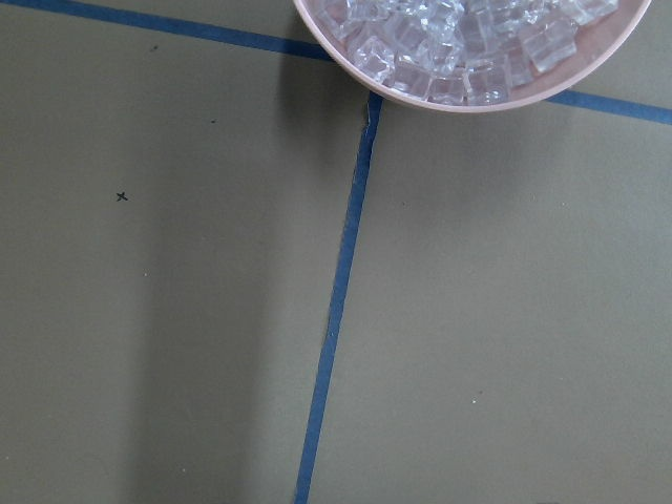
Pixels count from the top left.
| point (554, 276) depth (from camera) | 35.2 centimetres |
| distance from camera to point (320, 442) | 36.2 centimetres |
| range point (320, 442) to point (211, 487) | 9.0 centimetres |
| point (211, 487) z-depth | 36.5 centimetres |
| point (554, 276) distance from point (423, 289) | 9.5 centimetres |
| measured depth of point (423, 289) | 35.4 centimetres |
